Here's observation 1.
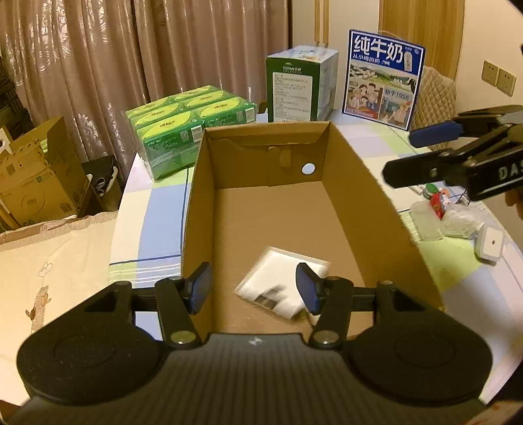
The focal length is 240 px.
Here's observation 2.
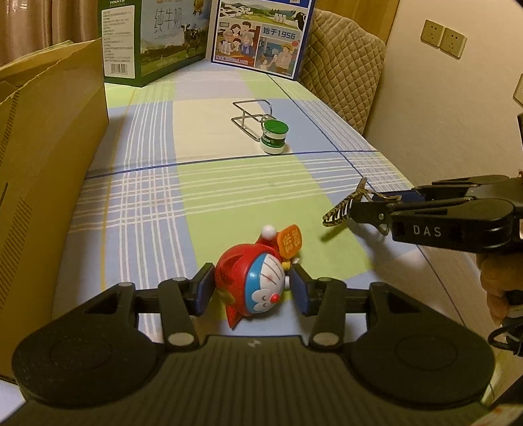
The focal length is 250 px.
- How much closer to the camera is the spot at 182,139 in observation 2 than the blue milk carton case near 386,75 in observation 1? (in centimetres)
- 26.3 centimetres
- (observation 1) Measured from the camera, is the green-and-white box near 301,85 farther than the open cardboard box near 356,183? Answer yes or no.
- yes
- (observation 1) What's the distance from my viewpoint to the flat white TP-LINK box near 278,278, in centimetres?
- roughly 31.6 centimetres
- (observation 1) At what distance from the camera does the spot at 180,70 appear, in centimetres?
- roughly 120.4 centimetres
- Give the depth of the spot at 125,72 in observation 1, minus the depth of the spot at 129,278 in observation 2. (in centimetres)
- 98.1 centimetres
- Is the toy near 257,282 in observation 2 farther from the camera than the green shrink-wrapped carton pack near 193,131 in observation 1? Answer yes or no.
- no
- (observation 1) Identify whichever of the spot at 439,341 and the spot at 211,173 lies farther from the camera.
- the spot at 211,173
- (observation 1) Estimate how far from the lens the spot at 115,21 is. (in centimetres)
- roughly 89.3 centimetres
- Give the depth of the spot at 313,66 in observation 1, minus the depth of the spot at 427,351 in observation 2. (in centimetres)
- 39.5 centimetres
